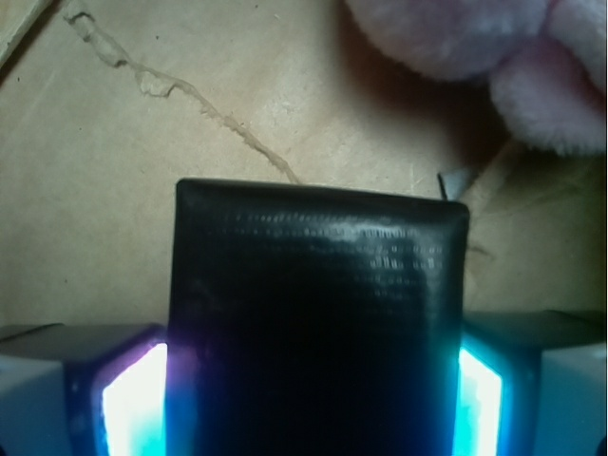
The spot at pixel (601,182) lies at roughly 6.2cm from the camera.
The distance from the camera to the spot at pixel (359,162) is 6.7cm.
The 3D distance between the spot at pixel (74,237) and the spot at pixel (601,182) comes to 11.7cm.
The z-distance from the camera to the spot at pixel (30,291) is 6.5cm.
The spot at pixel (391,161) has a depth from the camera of 6.7cm.
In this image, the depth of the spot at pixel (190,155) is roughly 6.7cm.
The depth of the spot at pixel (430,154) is 6.7cm.
